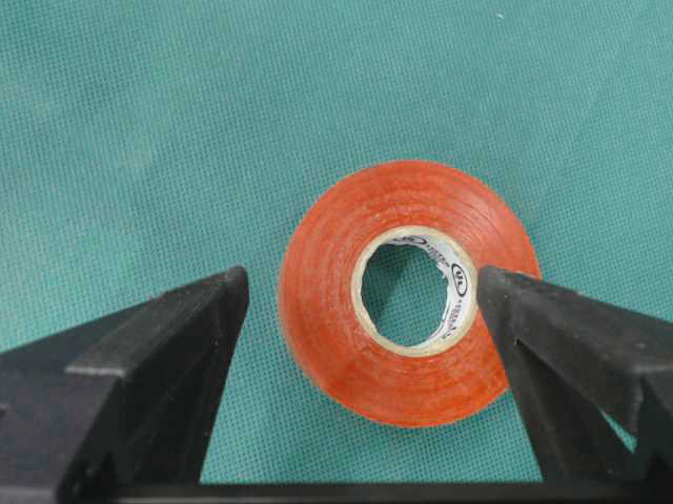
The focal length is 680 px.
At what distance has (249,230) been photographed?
20.2cm

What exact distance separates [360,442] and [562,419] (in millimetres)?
88

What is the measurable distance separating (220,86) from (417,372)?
0.102 m

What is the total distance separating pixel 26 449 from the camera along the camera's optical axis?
7.8 centimetres

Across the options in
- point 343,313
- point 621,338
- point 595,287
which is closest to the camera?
point 621,338

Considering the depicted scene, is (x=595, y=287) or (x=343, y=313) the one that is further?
(x=595, y=287)

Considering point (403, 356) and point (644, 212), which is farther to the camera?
point (644, 212)

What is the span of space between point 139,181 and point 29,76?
0.141 feet

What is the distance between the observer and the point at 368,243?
0.189 meters

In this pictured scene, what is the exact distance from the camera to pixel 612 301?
21.9 centimetres

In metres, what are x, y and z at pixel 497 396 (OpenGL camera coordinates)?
(0.046, -0.037, -0.189)

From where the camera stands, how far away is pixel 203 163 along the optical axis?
202 millimetres

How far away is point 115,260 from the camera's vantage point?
0.636 feet

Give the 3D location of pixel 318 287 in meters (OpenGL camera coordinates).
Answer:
(-0.004, -0.007, -0.184)

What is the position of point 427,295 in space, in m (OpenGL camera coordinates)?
(0.029, -0.010, -0.209)

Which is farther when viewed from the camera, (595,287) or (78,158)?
(595,287)

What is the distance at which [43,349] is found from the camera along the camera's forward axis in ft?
0.317

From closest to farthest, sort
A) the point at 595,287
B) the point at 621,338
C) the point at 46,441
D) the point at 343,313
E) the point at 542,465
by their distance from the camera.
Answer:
the point at 46,441 → the point at 621,338 → the point at 542,465 → the point at 343,313 → the point at 595,287

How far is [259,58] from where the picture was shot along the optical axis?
0.684 feet

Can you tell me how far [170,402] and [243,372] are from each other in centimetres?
7.1

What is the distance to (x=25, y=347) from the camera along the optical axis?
0.097 meters

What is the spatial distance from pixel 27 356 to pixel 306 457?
0.117m

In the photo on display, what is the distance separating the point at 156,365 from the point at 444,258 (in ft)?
0.393
